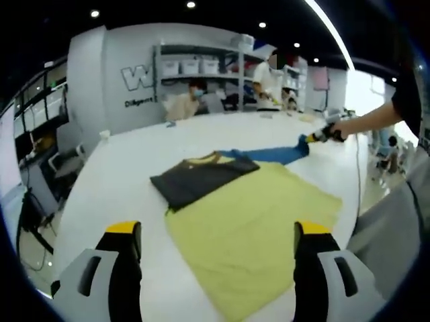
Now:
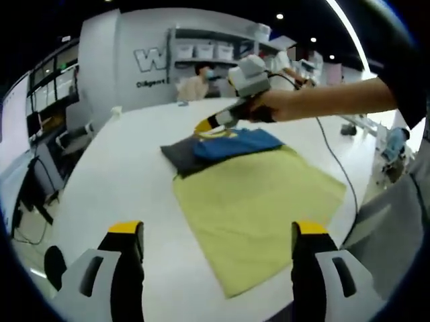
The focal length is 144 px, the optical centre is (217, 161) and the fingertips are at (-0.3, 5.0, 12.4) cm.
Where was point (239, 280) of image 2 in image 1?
[239, 308]
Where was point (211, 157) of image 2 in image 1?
[202, 186]
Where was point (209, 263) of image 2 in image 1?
[208, 296]
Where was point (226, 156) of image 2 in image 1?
[217, 184]
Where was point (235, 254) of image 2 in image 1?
[234, 288]
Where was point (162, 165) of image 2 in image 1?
[152, 198]
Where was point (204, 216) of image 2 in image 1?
[200, 254]
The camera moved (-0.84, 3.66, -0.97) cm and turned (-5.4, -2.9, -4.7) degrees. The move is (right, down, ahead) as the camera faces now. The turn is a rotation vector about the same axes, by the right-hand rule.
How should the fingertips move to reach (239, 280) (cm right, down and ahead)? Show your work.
Match in image 1: (239, 308)
Lens distortion: too large to triangulate
Depth by eye ≈ 13.5 cm
Right of the camera ≈ 2.7 cm
Down from the camera ≈ 15.3 cm
From the fingertips = (right, down, depth) − fingertips = (2.7, 15.3, 13.5) − (-0.3, 5.0, 12.4) = (3.0, 10.3, 1.1) cm
Is that point where the fingertips would close? no
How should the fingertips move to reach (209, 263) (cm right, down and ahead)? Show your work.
Match in image 1: (208, 296)
Lens distortion: too large to triangulate
Depth by eye ≈ 15.6 cm
Right of the camera ≈ -1.2 cm
Down from the camera ≈ 13.7 cm
From the fingertips = (right, down, depth) − fingertips = (-1.2, 13.7, 15.6) − (-0.3, 5.0, 12.4) = (-0.9, 8.7, 3.2) cm
Is that point where the fingertips would close? no
